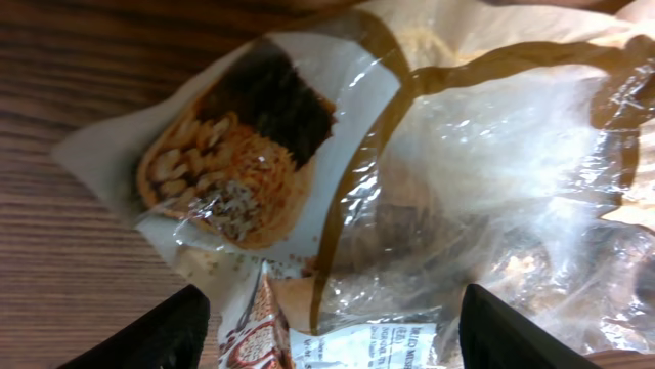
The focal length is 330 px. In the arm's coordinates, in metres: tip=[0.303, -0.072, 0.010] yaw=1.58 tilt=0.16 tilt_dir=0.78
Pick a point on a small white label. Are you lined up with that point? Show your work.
Small white label: pixel (364, 343)
Spot straight below the gripper: (326, 303)
Error right in the picture ≈ 0.009 m
Error up in the picture ≈ -0.001 m
Picture right, in the arm's axes = (cos(yaw), sin(yaw)) = (cos(1.58), sin(1.58)) = (-0.009, 1.000)
Picture up, in the arm's axes = (-sin(yaw), cos(yaw)) = (-1.000, -0.009)
Move = error right × picture right + error up × picture up = 0.009 × (-0.009, 1.000) + (-0.001) × (-1.000, -0.009) = (0.001, 0.009) m
Goal = tip + move = (0.303, -0.072) + (0.001, 0.009) = (0.304, -0.063) m
Length of the move = √(0.001² + 0.009²) = 0.009 m
Lined up (within 0.02 m)? 0.009 < 0.02, so yes
